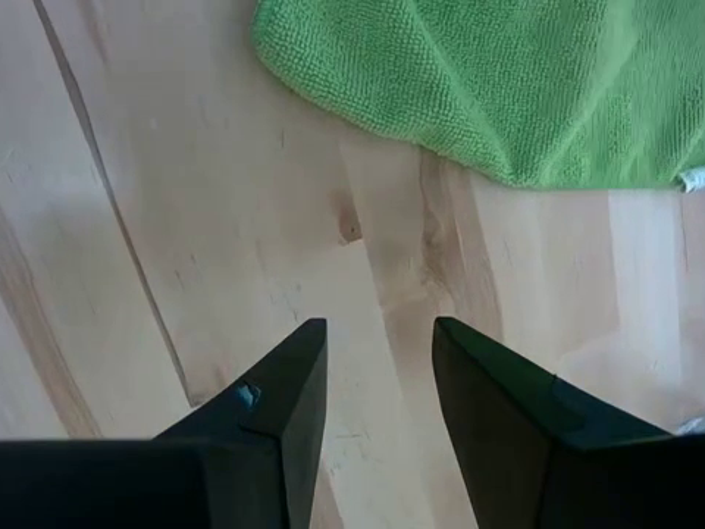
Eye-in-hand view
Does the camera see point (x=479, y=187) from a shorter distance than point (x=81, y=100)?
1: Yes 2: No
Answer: 2: No
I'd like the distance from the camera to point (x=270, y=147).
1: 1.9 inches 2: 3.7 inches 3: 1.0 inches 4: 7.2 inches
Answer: 4: 7.2 inches
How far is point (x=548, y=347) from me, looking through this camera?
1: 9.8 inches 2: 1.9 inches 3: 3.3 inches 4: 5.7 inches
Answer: 1: 9.8 inches
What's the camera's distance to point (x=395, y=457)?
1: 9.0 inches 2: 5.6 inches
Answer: 1: 9.0 inches
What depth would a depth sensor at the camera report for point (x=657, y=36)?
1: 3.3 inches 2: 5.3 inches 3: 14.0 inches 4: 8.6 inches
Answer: 4: 8.6 inches
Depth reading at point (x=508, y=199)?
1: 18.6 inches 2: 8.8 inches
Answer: 2: 8.8 inches
